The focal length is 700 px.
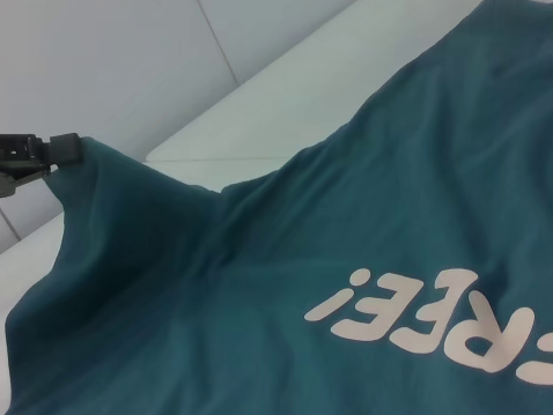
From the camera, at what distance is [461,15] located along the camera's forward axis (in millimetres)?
814

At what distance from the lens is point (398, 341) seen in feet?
1.175

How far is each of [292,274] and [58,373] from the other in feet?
0.559

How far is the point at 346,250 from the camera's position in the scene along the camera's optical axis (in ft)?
1.498

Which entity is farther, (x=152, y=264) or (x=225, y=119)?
(x=225, y=119)

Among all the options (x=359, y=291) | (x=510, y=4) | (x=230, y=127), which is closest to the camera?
(x=359, y=291)

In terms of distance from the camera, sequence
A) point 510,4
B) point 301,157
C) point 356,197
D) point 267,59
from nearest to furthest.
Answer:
point 356,197 < point 301,157 < point 510,4 < point 267,59

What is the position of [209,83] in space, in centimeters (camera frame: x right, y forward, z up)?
(-9.5, 99.5, 17.7)

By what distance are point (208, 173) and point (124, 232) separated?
0.722ft

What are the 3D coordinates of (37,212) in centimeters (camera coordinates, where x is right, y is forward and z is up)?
(-29.5, 86.1, -0.6)

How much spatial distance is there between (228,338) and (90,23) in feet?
1.927

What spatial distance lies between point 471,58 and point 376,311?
34.4 centimetres

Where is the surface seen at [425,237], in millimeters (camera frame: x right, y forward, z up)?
(90, 430, -18)

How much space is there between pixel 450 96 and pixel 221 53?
0.479 metres

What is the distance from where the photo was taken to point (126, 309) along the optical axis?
1.666 ft

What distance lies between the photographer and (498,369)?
31.3cm

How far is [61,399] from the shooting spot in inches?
17.06

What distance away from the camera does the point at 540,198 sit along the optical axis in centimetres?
41.5

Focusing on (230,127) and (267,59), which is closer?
(230,127)

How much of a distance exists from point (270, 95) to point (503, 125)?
41.8 centimetres

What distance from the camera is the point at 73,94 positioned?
873 millimetres

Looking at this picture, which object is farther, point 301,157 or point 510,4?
point 510,4

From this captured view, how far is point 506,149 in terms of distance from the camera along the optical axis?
0.482 meters
